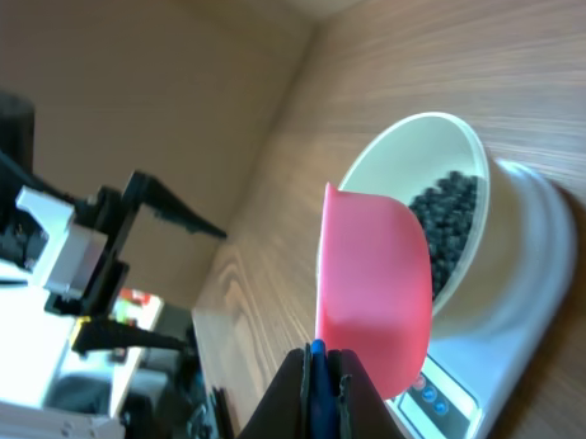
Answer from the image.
From where the picture was taken, pixel (539, 31) is about 35 centimetres away.
Of the two, pixel (244, 84) and pixel (28, 51), the one nearest the camera is pixel (28, 51).
A straight line from pixel (399, 272) to pixel (28, 51) would be 95 centimetres long.
Seen from the camera, pixel (177, 99) lies further off than pixel (399, 272) by about 81 centimetres.
Pixel (144, 45) lies at roughly 88 centimetres from the camera.
